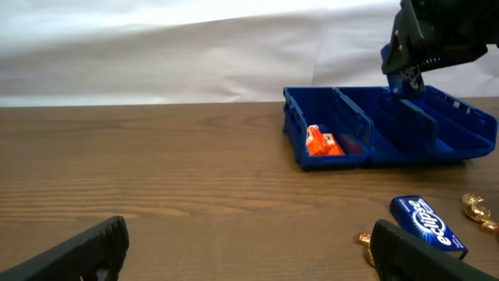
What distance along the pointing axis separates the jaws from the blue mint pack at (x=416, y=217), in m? 0.157 meters
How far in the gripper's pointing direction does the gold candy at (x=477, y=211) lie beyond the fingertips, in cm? 18.5 centimeters
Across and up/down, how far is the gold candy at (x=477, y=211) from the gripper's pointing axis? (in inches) 10.9 inches to the right; 5.6 inches down
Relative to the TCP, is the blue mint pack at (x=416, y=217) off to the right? yes
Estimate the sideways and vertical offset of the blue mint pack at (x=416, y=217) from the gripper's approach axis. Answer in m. 0.186 meters to the right; 0.130 meters down
